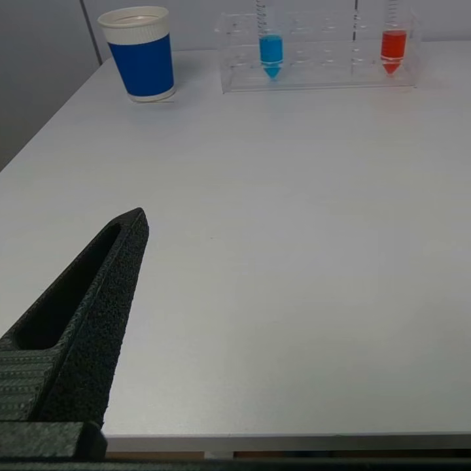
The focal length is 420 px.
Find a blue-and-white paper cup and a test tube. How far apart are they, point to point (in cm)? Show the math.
Blue-and-white paper cup: pixel (137, 31), depth ≈ 46.4 cm
Test tube: pixel (271, 43), depth ≈ 50.7 cm
Difference across the image ≈ 14.8 cm
Depth difference = 50.7 - 46.4 = 4.3 cm
Straight-line distance = √(difference across the image² + depth difference²) = √(14.8² + 4.3²) = 15.4 cm
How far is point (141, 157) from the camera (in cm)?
42.2
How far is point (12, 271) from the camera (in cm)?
30.6
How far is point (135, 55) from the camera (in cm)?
48.2
